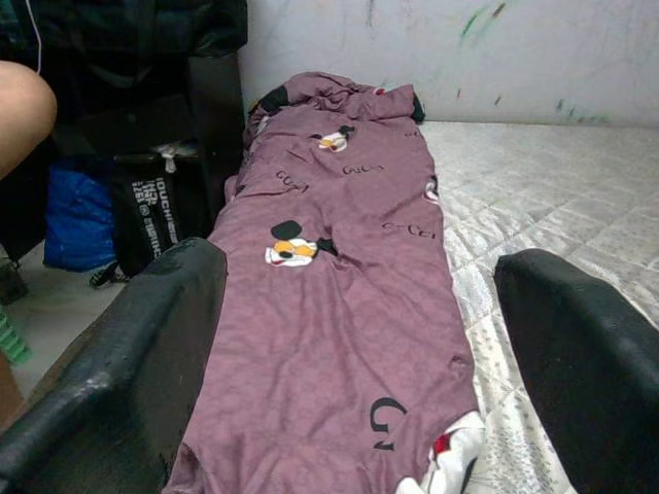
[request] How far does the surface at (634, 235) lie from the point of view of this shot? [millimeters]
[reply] Approximately 771 millimeters.
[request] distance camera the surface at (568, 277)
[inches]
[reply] It's 3.1 inches away.
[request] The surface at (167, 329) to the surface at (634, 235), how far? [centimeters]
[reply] About 91.9 centimeters apart.
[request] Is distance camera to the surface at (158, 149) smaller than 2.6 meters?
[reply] yep
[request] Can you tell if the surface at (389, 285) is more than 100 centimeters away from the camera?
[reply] nope
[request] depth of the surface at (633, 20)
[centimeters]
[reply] Roughly 113.8 centimeters.
